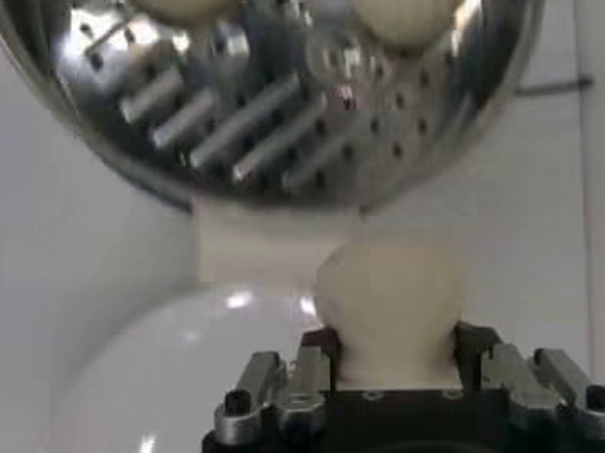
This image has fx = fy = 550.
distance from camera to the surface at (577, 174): 51.3 centimeters
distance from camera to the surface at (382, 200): 27.8 centimeters
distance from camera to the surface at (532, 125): 51.3 centimeters
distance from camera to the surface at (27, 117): 48.1 centimeters
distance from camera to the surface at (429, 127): 35.7 centimeters
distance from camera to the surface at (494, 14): 31.8 centimeters
